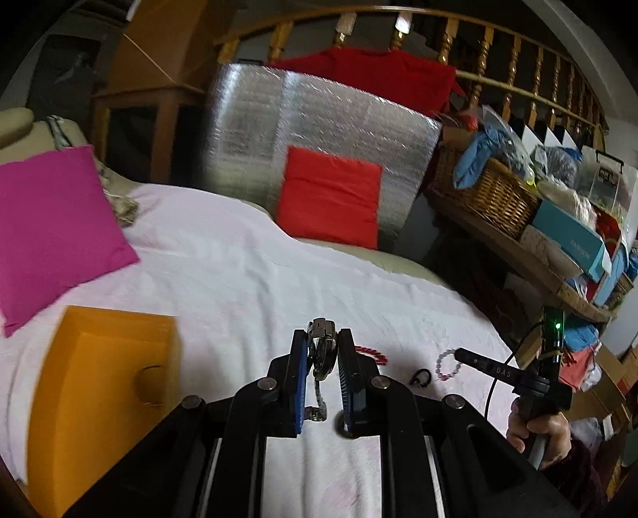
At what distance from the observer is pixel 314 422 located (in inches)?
10.92

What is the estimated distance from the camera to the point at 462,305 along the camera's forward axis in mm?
661

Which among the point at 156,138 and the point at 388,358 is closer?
the point at 388,358

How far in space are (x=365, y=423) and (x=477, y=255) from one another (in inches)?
47.62

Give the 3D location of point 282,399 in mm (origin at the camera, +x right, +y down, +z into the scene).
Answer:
(-12, 40, 70)

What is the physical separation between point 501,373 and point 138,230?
0.79 metres

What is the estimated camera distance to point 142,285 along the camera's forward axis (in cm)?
39.1

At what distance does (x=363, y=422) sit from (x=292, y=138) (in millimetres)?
1058

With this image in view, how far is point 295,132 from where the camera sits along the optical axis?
0.90 m

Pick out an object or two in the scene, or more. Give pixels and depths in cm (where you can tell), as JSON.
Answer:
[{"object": "red cushion", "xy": [329, 195], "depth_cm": 90.1}, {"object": "silver foil panel", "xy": [319, 120], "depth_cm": 87.6}, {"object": "white blanket", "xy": [239, 279], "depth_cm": 50.4}, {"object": "orange box", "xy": [100, 383]}, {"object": "silver metal watch", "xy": [321, 350], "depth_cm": 11.1}, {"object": "magenta cushion", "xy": [52, 227]}]

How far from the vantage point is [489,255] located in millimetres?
927

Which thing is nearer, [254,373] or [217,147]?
[254,373]

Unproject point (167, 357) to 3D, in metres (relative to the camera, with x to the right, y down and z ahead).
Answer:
(-0.171, 0.095, 0.226)

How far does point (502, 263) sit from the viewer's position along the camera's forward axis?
2.800 feet

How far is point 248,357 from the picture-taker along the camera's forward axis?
34.2 cm

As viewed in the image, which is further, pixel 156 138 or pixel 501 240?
pixel 156 138

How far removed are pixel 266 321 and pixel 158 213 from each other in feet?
1.47

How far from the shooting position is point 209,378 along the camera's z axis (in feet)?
0.95
